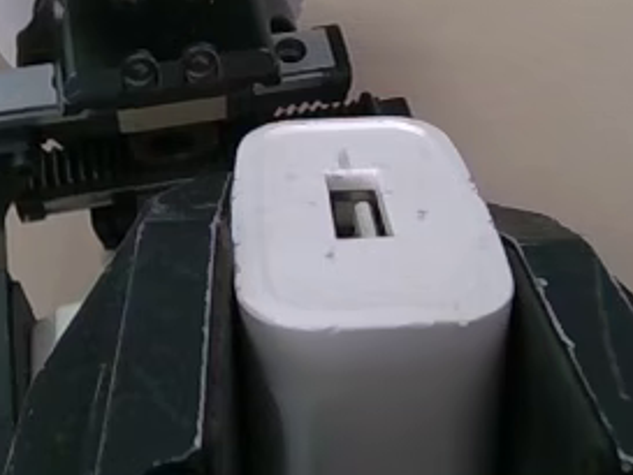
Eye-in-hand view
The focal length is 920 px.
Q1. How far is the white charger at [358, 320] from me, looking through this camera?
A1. Around 6.9 cm.

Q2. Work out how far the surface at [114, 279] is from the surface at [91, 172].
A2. Somewhere around 9.4 cm.

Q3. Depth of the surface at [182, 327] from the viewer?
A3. About 6.7 cm from the camera.

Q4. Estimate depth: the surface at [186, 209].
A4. The depth is 8.2 cm.

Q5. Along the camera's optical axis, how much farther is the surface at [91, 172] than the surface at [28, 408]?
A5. Roughly 10.0 cm farther from the camera.

